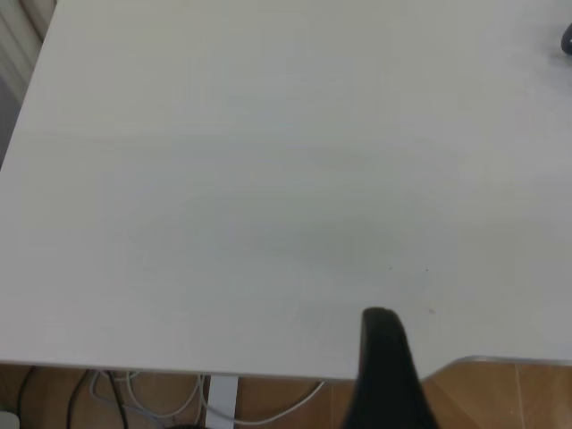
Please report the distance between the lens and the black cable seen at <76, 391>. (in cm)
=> 145.4
